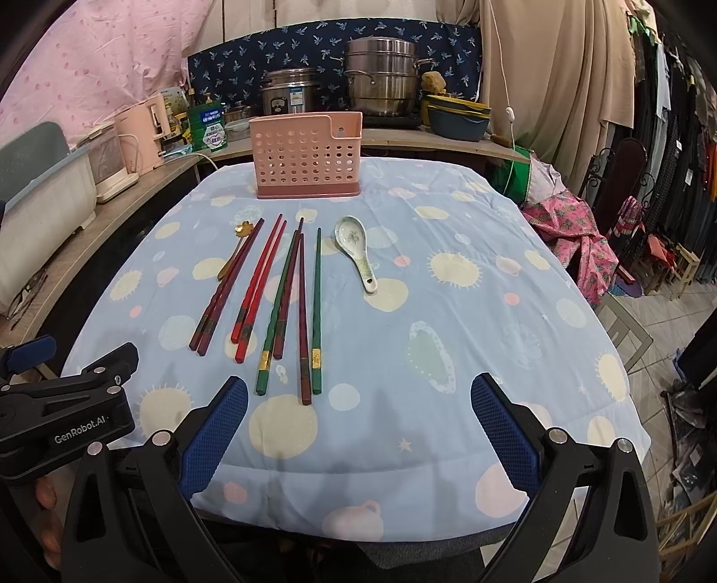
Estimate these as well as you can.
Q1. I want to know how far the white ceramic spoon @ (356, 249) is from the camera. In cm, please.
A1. ~33.2cm

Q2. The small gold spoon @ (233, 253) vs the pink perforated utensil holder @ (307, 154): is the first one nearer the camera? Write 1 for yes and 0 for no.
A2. 1

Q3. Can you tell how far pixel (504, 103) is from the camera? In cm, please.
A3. ~89.1cm

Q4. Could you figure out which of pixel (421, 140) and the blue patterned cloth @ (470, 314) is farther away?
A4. Pixel (421, 140)

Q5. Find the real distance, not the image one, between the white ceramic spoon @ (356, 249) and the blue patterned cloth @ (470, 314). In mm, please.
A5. ~154mm

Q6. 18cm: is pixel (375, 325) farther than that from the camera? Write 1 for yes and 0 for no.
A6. 1

